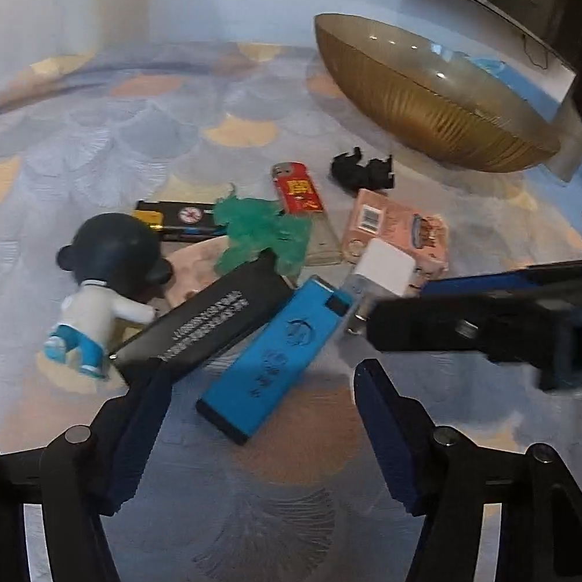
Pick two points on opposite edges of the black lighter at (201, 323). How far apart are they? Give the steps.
Real size ≈ 2.5 cm
Edges: (187, 300), (222, 354)
Apparent size = √((222 − 187)² + (354 − 300)²) = 64 px
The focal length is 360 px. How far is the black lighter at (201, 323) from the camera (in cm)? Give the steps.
Distance from the camera = focal length × real size / apparent size = 360 × 2.5 / 64 = 14.1 cm
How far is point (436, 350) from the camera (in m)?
0.098
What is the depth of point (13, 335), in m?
0.132
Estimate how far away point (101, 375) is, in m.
0.122
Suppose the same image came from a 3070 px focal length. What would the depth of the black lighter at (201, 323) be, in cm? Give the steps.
Distance from the camera = focal length × real size / apparent size = 3070 × 2.5 / 64 = 119.9 cm
